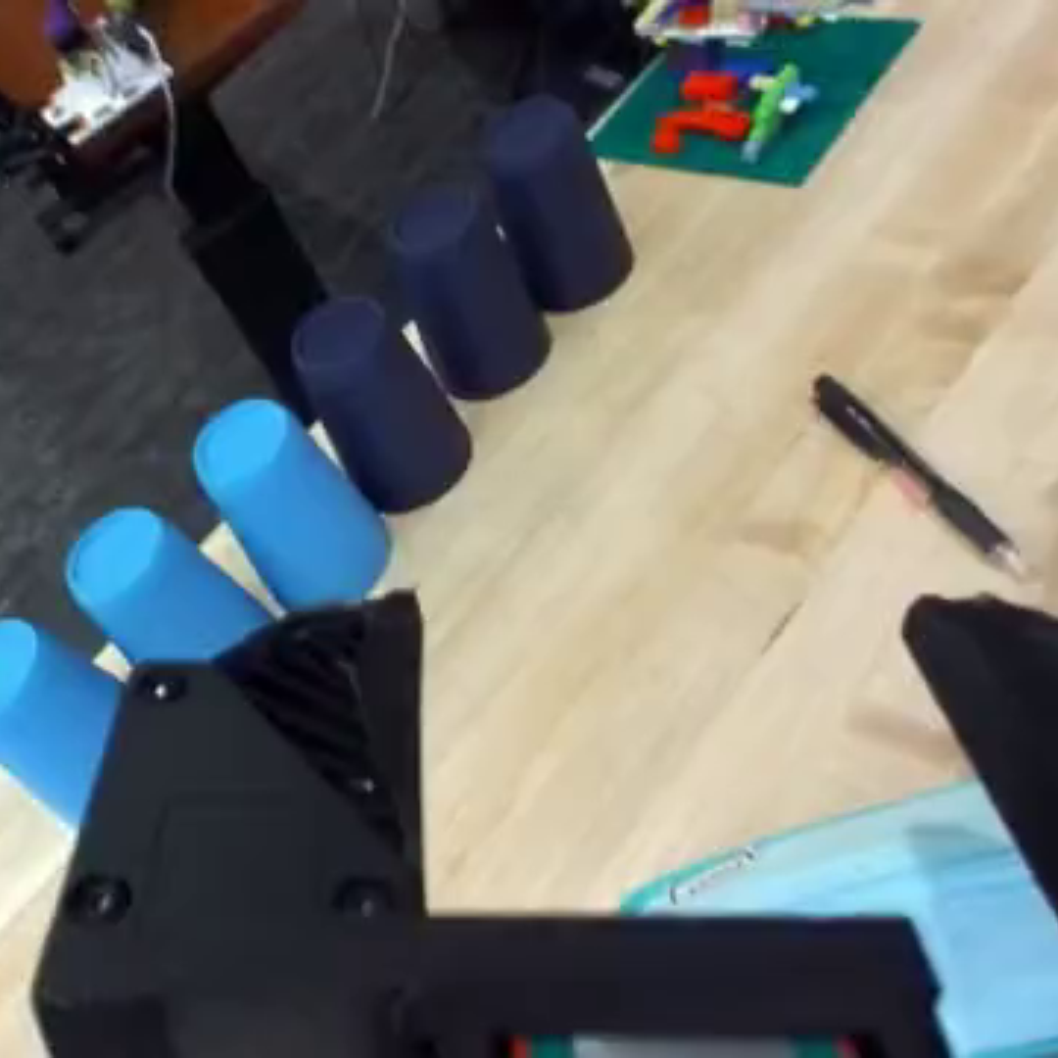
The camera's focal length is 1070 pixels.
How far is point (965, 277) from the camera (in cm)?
54.8
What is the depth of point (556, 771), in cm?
46.9
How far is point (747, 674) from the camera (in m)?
0.464
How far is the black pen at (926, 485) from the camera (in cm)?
50.5
